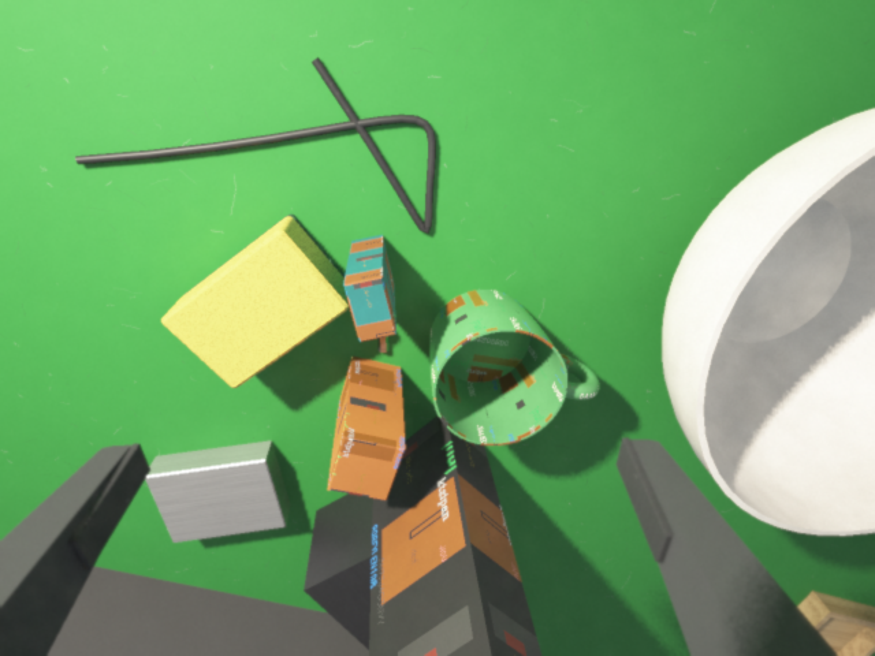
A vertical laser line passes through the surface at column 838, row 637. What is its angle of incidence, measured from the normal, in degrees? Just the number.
0

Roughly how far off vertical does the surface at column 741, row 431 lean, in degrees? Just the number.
31

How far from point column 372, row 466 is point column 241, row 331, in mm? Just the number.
108

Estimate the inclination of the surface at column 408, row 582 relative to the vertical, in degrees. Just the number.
0

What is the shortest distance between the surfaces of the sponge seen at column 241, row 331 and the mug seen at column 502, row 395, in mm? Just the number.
57

